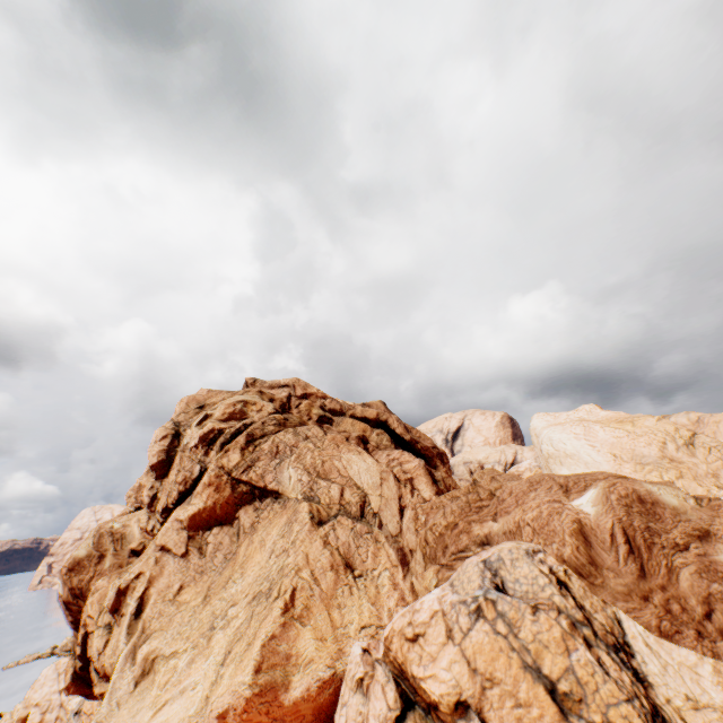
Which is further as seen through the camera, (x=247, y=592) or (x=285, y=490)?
(x=285, y=490)

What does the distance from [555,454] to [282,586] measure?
2545 cm

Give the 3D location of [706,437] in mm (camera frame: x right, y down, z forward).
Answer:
(26000, 5745, 27234)

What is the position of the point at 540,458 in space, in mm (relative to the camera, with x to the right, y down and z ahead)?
(18187, 9811, 36719)

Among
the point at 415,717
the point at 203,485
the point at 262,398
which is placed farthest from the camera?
the point at 262,398

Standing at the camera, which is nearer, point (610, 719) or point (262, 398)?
point (610, 719)

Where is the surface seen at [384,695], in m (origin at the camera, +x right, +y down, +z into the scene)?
(1.05, 15.19, 16.45)

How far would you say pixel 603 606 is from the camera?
58.3 feet

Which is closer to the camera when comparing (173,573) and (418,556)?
(173,573)

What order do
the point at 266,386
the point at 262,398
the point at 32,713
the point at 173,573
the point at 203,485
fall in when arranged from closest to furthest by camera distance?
the point at 173,573
the point at 203,485
the point at 262,398
the point at 266,386
the point at 32,713

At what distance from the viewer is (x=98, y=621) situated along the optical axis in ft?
77.3

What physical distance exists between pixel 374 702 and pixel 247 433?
18.6 metres

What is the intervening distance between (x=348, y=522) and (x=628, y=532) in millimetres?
16053

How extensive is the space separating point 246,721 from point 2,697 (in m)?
76.7

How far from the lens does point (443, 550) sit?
25000 millimetres

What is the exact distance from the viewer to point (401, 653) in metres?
17.0

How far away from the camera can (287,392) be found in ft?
121

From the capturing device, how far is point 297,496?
85.1 ft

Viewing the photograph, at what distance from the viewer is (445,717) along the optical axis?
1481 centimetres

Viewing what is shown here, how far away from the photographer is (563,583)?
17.9 metres

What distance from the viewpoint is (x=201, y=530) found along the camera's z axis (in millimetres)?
24594

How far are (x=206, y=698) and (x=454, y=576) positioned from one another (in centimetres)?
1329

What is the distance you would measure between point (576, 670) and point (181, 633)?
19461 millimetres
